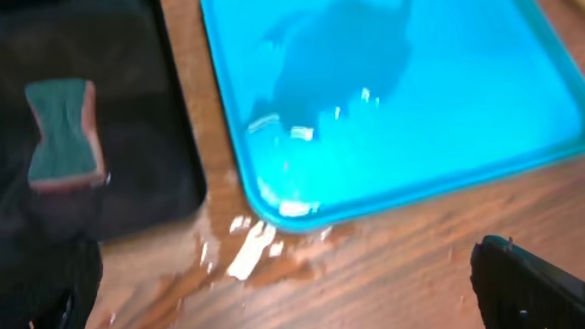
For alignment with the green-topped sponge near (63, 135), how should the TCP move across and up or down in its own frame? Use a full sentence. The alignment correction needed for the green-topped sponge near (63, 135) in the gripper's frame is 187 millimetres to the left and 82 millimetres down.
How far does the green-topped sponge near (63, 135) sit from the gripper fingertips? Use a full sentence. Distance from the claw tips to the green-topped sponge near (63, 135) is estimated at 291 millimetres.
